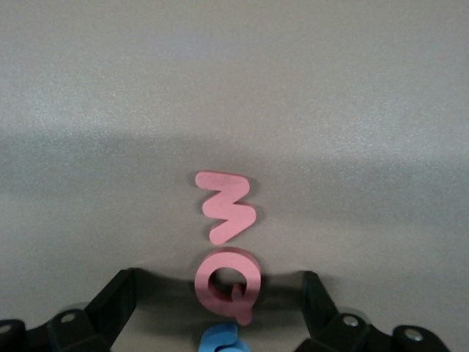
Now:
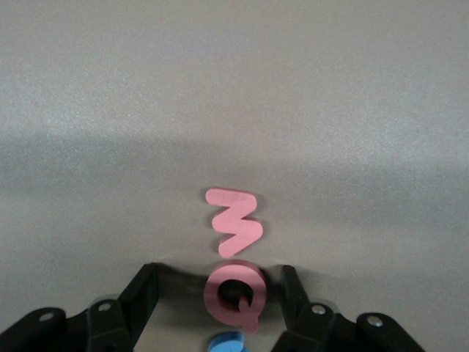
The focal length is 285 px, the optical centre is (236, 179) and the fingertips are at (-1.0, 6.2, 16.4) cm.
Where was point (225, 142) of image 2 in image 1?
[219, 135]
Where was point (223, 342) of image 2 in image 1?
[215, 333]
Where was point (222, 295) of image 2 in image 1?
[214, 284]
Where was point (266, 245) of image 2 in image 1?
[260, 231]
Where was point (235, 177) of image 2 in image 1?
[227, 160]
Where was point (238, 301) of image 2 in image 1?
[231, 290]
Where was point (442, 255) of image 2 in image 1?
[450, 254]
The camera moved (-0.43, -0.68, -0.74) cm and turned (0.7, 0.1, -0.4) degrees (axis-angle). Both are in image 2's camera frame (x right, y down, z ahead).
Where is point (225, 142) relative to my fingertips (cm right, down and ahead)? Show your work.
In image 1: (219, 135)
Lens distortion: small
With the camera's turn undone = (219, 135) rotated by (-0.7, -0.1, 0.4) degrees = (219, 138)
Disparity in x = 219 - 225 = -6 px, too small to triangulate
Estimated depth: about 14.4 cm
Right of the camera = (x - centre x) * depth / focal length = (225 - 236) * 14.4 / 285 = -0.6 cm
Down from the camera = (y - centre y) * depth / focal length = (142 - 179) * 14.4 / 285 = -1.9 cm
From the fingertips = (right, down, depth) - fingertips = (-0.6, -1.9, 14.4) - (-1.0, 6.2, 16.4) = (0.4, -8.1, -2.0) cm
Between the fingers? no
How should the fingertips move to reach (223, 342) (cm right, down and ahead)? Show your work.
In image 1: (215, 333)
Lens distortion: small
With the camera's turn undone = (215, 333) rotated by (-0.7, -0.1, 0.4) degrees = (213, 337)
Disparity in x = 213 - 223 = -10 px
Pixels from centre = 213 - 236 = -23 px
Depth = (focal length * move right - pixels from centre * move ahead) / disparity = (285 * (-0.43) - (-23) * (-0.74)) / (-10) = (-122.55 - 17.02) / (-10) = -139.57 / (-10) = 14.0 cm
Right of the camera = (x - centre x) * depth / focal length = (223 - 236) * 14.0 / 285 = -0.6 cm
Down from the camera = (y - centre y) * depth / focal length = (342 - 179) * 14.0 / 285 = 8.0 cm
From the fingertips = (right, down, depth) - fingertips = (-0.6, 8.0, 14.0) - (-1.0, 6.2, 16.4) = (0.4, 1.8, -2.4) cm
Between the fingers? maybe
